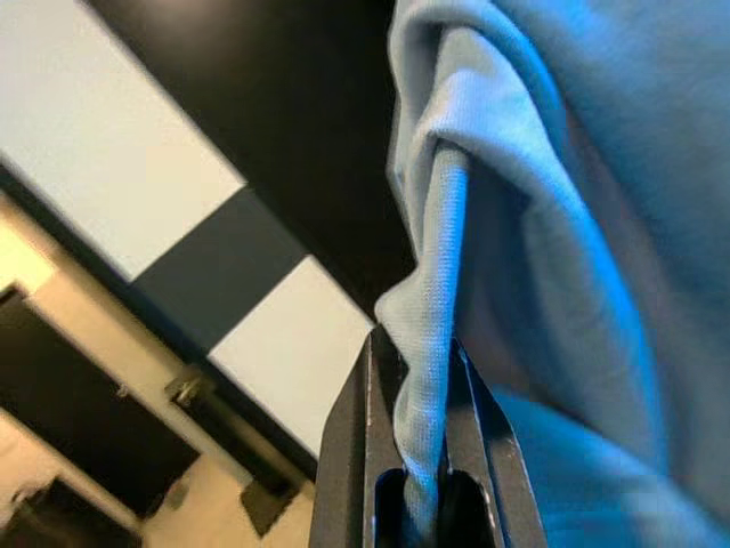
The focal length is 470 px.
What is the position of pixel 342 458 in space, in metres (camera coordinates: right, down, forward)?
(-0.004, 0.029, 0.074)

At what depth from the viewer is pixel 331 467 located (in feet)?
0.241

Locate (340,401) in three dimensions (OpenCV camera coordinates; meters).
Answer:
(-0.006, 0.024, 0.087)

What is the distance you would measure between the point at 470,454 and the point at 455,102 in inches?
2.15

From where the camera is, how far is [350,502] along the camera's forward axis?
0.067 m

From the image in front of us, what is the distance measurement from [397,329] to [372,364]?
0.010m

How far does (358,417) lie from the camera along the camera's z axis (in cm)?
7.8

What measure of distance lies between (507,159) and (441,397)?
1.49 inches

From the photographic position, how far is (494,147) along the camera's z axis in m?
0.072

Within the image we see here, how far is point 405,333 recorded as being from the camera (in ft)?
0.241

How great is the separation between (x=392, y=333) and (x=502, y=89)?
0.146 feet

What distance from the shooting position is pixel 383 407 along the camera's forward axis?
0.076m

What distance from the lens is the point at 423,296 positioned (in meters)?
0.070

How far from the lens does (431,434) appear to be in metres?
0.067

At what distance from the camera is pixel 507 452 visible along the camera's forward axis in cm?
7.3

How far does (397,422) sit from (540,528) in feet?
0.087

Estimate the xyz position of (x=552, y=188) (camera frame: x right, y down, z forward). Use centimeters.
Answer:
(3.0, -1.4, 7.5)

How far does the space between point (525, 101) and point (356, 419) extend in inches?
2.39
